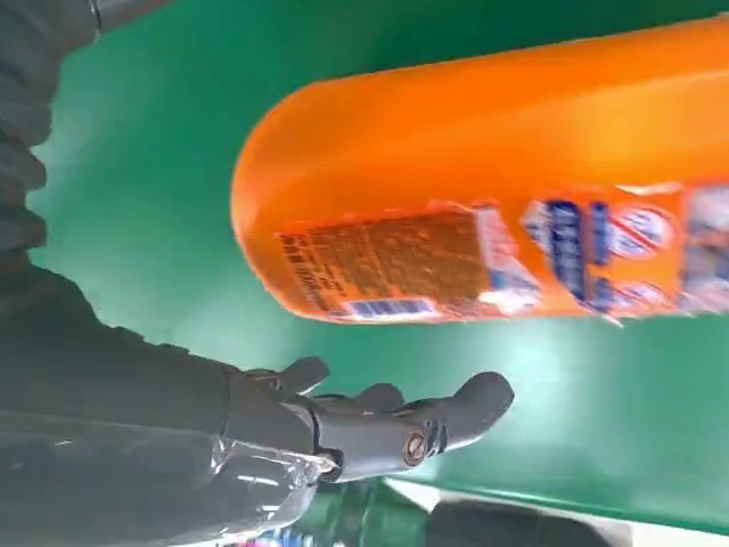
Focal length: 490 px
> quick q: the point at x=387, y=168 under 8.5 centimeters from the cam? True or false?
False.
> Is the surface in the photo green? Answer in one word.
Yes
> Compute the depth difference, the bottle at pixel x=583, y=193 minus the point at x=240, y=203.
-3.7 centimeters.
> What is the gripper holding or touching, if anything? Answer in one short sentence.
The gripper does not appear to be holding anything.
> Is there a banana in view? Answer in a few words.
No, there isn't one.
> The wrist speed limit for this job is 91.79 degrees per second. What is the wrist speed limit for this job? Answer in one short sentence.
The wrist speed limit is 91.79 degrees per second.
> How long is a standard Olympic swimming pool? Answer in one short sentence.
A standard Olympic swimming pool is 50 metres long.
